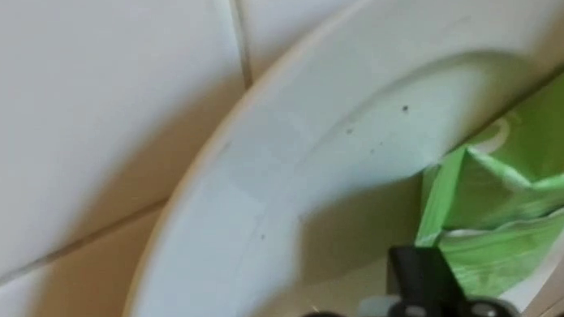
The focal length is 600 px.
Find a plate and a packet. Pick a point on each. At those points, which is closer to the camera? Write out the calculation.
Plate: at (243, 184), depth ~ 14.2 cm
Packet: at (509, 197), depth ~ 18.8 cm
Depths: 14.2 < 18.8
Closer to the camera: plate
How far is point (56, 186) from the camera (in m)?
0.132
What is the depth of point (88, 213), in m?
0.141
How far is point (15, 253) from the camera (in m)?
0.136
